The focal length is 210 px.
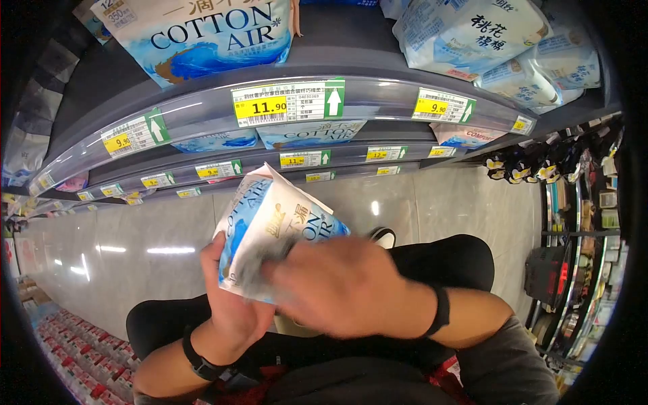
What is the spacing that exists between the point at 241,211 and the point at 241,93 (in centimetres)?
10.3

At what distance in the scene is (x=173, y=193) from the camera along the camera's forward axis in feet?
2.132

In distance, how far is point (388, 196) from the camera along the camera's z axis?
79.1 cm

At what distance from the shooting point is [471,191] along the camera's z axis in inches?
34.10

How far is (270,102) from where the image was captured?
6.13 inches

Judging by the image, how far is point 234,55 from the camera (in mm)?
111

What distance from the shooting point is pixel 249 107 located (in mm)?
155

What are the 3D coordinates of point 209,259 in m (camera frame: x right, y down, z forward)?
(-0.107, 0.064, 0.176)

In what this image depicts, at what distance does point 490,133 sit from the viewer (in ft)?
0.996

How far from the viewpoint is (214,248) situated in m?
0.183

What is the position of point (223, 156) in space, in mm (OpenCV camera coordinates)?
(-176, -70, 350)

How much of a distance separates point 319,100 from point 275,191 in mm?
86

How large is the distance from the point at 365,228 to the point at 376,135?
459 mm

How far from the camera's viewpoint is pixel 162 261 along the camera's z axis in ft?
2.157

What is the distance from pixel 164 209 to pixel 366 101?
2.707 feet

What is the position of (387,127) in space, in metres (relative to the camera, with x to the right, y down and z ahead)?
(0.135, -0.131, 0.379)
